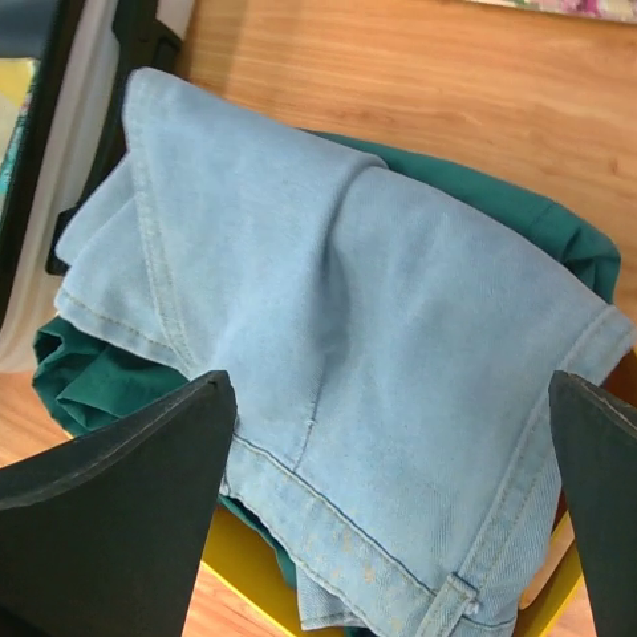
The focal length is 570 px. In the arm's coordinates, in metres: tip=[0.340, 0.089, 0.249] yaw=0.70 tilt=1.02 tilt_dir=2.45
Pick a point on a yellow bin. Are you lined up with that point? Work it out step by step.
Yellow bin: at (238, 556)
Going straight down, the gripper lands at: (432, 383)
Offset right in the picture: about -0.120 m
Offset up in the picture: about -0.091 m
Picture right, in the arm's axes = (cos(yaw), sin(yaw)) = (cos(0.70), sin(0.70)) = (0.765, 0.644)
Picture up, in the arm's axes = (-sin(yaw), cos(yaw)) = (-0.644, 0.765)
Move = offset right * picture right + offset up * picture up = -0.120 * (0.765, 0.644) + (-0.091) * (-0.644, 0.765) = (-0.033, -0.147) m
Goal = tip + move = (0.340, 0.089) + (-0.033, -0.147) = (0.307, -0.058) m
Length of the move = sqrt((-0.033)^2 + (-0.147)^2) = 0.151 m
Lined up (within 0.02 m)? 0.151 >= 0.02, so no
